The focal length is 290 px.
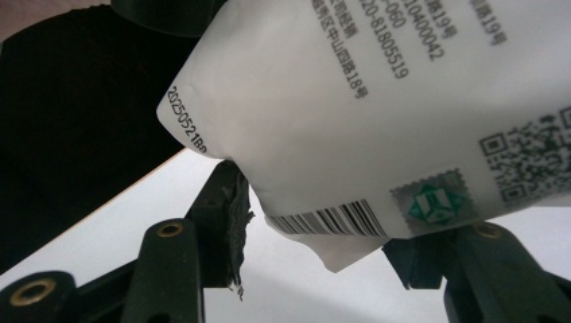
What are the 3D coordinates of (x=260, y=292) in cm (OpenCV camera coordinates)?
(-1.6, 8.4, 18.6)

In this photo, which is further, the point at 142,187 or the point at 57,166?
the point at 57,166

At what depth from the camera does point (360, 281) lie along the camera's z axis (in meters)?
0.172

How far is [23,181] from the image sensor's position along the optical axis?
2.866 feet

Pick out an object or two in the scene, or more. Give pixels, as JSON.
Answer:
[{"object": "bag", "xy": [377, 109]}]

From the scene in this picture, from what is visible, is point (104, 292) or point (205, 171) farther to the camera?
point (205, 171)

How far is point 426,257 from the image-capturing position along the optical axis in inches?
2.95

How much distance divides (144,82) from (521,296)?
3.919 ft

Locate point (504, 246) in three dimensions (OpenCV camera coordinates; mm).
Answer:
(48, 19, 63)

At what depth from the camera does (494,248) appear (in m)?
0.063

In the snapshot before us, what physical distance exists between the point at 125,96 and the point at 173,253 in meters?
1.131

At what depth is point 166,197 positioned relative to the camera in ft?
1.054

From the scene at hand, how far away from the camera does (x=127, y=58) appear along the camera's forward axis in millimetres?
1007

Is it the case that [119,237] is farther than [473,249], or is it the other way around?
[119,237]

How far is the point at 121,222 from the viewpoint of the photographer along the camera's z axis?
304mm

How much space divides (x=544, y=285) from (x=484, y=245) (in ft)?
0.039

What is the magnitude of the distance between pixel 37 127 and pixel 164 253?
1.088 metres

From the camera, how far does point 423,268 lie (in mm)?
76
